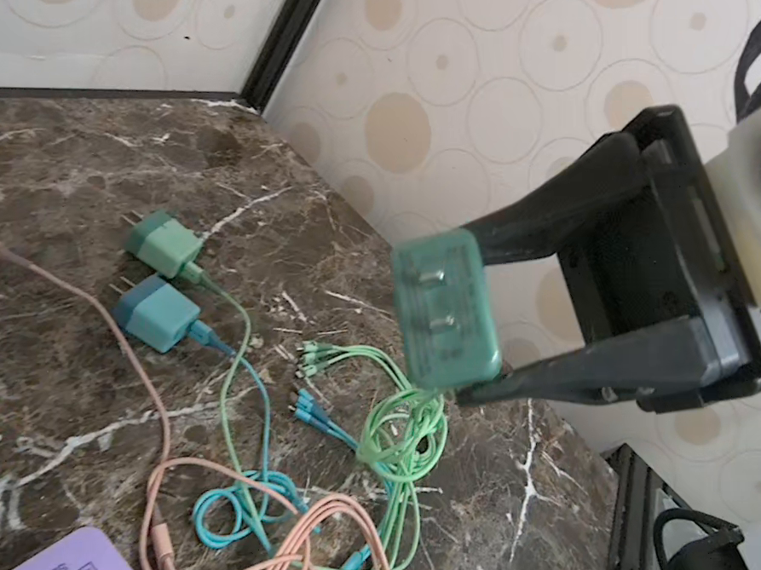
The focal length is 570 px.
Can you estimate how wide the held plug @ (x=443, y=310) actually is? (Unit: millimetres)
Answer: The held plug @ (x=443, y=310) is approximately 28 millimetres in width.
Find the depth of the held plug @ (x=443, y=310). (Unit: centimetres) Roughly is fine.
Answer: From where the picture was taken, the held plug @ (x=443, y=310) is about 17 centimetres away.
